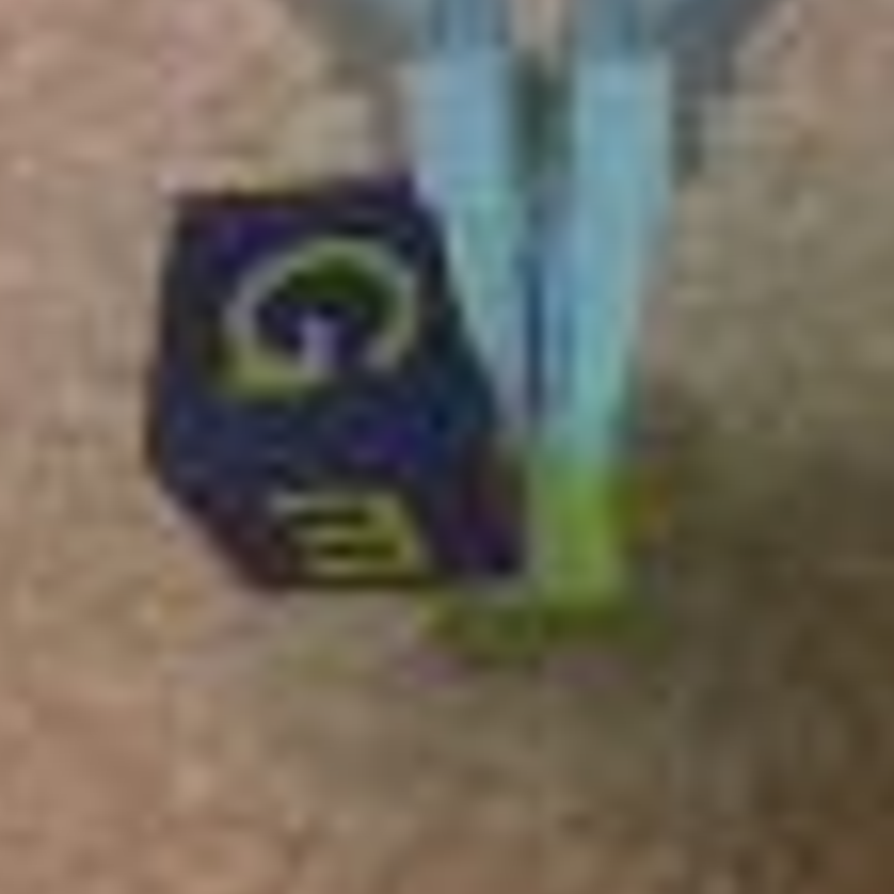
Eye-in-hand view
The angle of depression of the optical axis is 61 deg.
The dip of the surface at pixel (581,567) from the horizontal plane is 77 deg.
